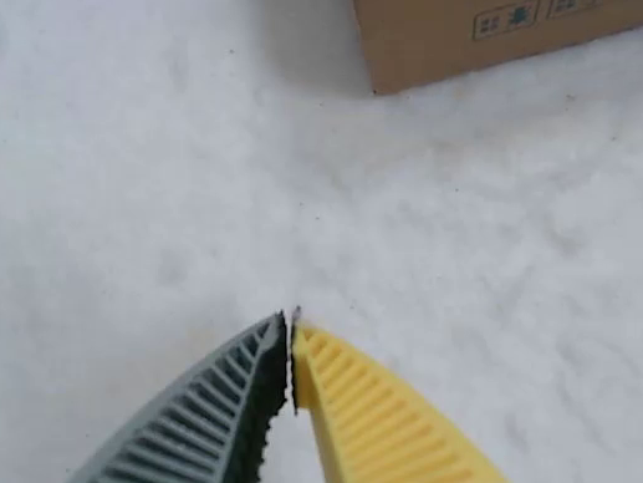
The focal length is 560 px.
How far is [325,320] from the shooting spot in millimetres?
170

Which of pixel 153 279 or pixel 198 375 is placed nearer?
pixel 198 375

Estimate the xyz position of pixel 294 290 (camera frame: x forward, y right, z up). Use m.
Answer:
(0.175, -0.009, -0.015)

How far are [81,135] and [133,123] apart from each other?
0.022 metres

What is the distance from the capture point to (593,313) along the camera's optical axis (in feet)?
0.505

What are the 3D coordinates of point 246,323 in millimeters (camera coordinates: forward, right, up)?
(175, -23, -25)

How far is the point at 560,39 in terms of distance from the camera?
17.5 centimetres

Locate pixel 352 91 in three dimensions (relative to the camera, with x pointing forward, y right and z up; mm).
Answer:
(196, 11, 52)

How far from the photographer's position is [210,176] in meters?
0.197

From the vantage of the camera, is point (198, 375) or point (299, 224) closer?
point (198, 375)

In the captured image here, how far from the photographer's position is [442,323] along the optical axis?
16.2 centimetres

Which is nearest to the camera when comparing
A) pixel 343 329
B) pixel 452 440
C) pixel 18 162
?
pixel 452 440

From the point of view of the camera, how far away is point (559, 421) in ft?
0.480

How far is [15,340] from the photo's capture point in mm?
191

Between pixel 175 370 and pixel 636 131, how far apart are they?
0.517 feet

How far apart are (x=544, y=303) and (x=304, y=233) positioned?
75mm

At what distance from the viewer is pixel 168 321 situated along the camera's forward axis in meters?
0.181

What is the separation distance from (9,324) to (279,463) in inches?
4.20

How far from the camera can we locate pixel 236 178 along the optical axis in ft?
0.637

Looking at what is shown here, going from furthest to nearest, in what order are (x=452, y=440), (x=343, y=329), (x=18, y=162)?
(x=18, y=162) → (x=343, y=329) → (x=452, y=440)

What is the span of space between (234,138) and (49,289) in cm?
8.2

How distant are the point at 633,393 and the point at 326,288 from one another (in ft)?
0.286

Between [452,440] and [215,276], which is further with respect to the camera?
[215,276]
